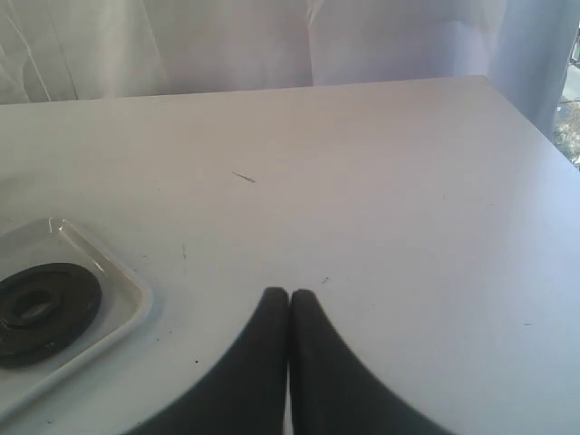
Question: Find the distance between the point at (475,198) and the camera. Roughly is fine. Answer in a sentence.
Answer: Looking through the camera, the point at (475,198) is about 44 cm away.

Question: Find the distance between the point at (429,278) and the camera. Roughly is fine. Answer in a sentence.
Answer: Looking through the camera, the point at (429,278) is about 36 cm away.

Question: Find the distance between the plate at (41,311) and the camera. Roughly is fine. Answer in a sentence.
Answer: Looking through the camera, the plate at (41,311) is about 34 cm away.

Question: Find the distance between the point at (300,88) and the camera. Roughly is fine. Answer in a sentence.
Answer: Looking through the camera, the point at (300,88) is about 74 cm away.

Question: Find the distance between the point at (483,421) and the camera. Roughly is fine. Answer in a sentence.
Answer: Looking through the camera, the point at (483,421) is about 26 cm away.

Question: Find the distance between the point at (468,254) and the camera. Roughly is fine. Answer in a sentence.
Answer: Looking through the camera, the point at (468,254) is about 38 cm away.

